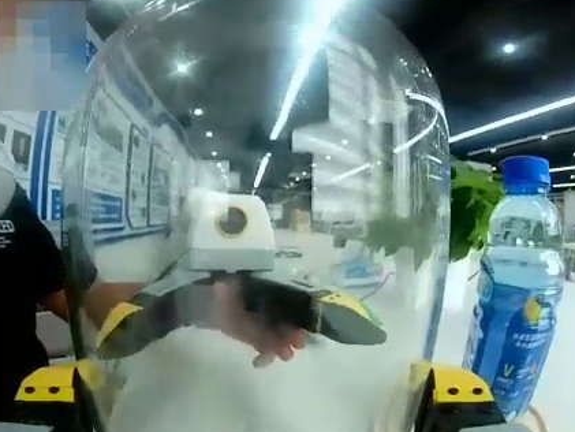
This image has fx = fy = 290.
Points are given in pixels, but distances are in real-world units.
The point at x=37, y=168 and the point at x=374, y=3 sit about 2.98 m from each other.
The point at x=456, y=49 appears at a camera distance of 2.32 m.
A straight line from the point at x=485, y=364 to the point at x=492, y=265 would be 0.07 m long.
From the viewpoint of this photo, the point at x=485, y=364 is 0.14 m away.
